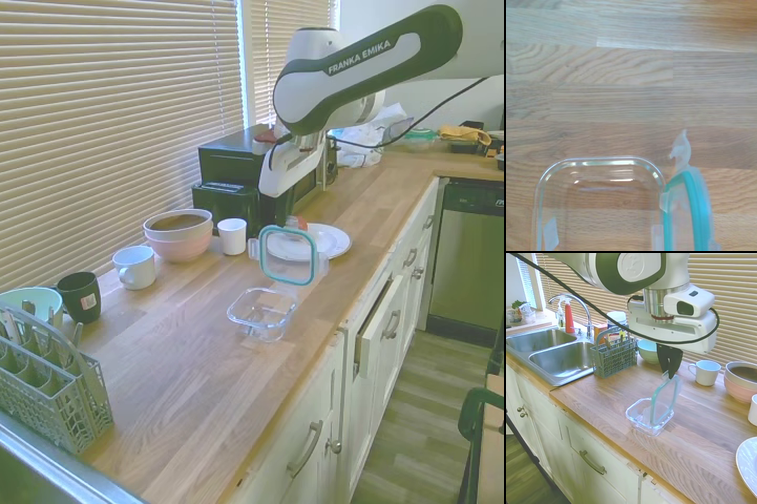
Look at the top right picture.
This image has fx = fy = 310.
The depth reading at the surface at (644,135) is 38 cm.
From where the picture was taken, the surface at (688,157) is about 37 cm away.
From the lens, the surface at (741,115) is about 38 cm away.
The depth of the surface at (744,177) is 36 cm.
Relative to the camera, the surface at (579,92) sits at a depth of 39 cm.
